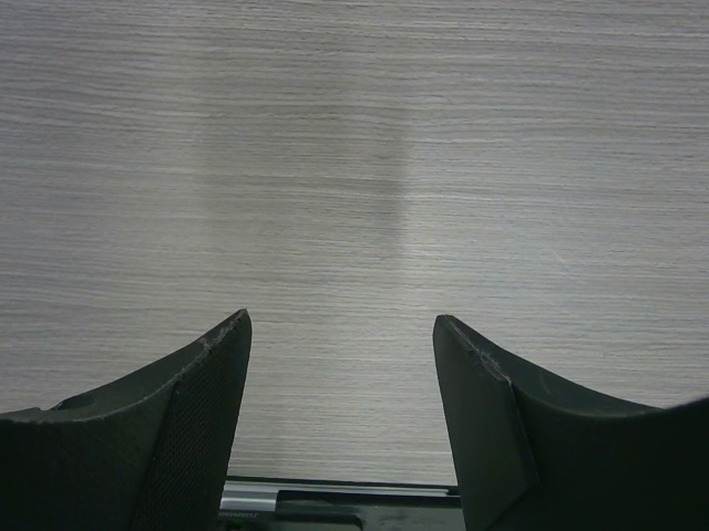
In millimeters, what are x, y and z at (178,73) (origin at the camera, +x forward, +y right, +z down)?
(271, -111, -122)

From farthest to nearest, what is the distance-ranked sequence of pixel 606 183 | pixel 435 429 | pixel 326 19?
pixel 435 429, pixel 606 183, pixel 326 19

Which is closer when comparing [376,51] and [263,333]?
[376,51]

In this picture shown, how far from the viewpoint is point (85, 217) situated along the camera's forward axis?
0.291 meters

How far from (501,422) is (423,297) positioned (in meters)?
0.219

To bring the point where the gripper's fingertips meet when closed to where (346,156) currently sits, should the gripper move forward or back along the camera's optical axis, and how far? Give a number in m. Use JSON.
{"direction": "forward", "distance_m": 0.133}

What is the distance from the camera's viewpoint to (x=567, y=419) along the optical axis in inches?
2.42

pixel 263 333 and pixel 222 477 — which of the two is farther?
pixel 263 333

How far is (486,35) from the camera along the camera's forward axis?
26.6 cm

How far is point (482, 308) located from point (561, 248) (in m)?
0.067

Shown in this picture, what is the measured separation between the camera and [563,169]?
0.284 metres

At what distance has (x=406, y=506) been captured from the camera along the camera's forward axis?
34.5 cm

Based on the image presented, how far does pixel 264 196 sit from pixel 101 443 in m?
0.244

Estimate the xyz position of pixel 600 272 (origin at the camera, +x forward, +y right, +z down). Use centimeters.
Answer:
(30.0, 17.1, 0.3)

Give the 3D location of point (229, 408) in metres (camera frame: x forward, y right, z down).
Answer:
(0.120, -0.035, 0.039)

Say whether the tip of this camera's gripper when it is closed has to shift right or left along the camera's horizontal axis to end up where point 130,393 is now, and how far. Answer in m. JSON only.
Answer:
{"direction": "left", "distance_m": 0.038}

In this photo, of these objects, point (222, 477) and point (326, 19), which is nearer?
point (222, 477)

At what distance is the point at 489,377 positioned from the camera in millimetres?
93

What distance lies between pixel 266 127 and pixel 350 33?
78 mm

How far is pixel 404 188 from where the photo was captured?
28.7 cm

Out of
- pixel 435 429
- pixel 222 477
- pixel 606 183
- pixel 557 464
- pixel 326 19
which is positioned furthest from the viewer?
pixel 435 429

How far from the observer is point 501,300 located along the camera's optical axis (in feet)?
1.001

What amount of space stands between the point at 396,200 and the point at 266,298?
11.2 cm

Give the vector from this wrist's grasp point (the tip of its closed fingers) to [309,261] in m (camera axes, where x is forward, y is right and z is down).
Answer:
(0.149, -0.028, -0.023)

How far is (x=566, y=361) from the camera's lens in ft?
1.035

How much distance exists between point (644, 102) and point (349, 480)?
13.31 inches

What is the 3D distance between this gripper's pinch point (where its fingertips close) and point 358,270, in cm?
15.2
